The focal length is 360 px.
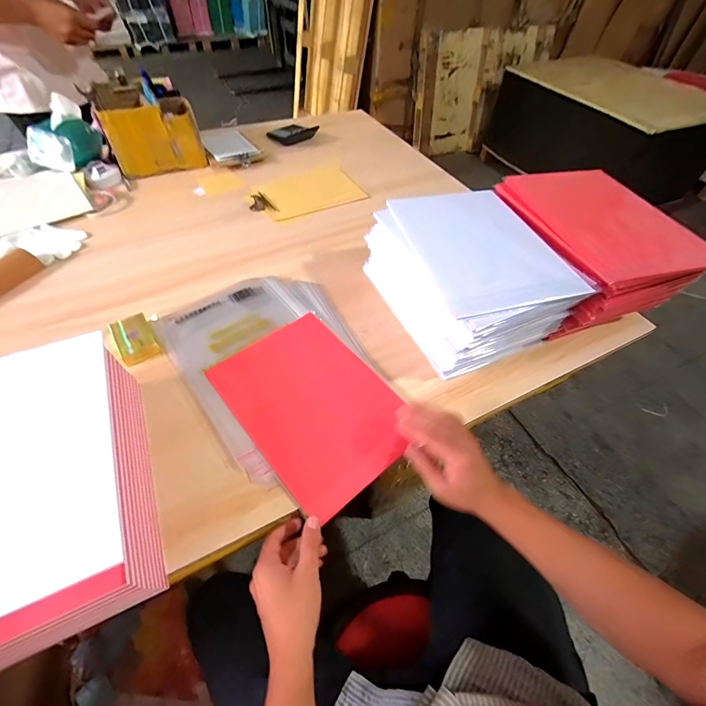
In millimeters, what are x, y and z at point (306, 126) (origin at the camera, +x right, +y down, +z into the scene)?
(-148, -724, 1136)

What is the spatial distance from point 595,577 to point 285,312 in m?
0.561

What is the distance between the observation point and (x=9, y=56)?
947 millimetres

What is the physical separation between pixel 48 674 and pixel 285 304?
0.924 m

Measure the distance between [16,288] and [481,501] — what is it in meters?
0.870

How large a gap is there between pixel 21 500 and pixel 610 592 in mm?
609

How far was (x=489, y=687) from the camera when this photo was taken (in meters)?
0.417

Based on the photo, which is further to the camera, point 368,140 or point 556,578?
point 368,140

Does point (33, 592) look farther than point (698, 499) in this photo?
No

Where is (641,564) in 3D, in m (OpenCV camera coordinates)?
(0.914, 0.671, 1.125)

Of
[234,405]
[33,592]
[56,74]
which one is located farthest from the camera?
[56,74]

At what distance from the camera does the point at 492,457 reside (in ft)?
4.327

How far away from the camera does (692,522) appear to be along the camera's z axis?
1209 millimetres

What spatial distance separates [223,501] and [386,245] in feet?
1.518

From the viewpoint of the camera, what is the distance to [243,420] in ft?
1.659

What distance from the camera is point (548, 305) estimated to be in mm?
473

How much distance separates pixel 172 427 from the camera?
50.7cm

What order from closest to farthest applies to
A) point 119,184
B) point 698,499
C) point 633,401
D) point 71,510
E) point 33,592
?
point 33,592
point 71,510
point 119,184
point 698,499
point 633,401

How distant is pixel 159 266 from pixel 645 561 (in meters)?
1.638

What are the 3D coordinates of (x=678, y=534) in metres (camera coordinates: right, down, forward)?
(1.087, 0.606, 1.187)

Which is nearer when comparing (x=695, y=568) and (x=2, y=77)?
(x=2, y=77)

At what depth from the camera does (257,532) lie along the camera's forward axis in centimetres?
43.7

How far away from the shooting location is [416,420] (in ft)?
1.475
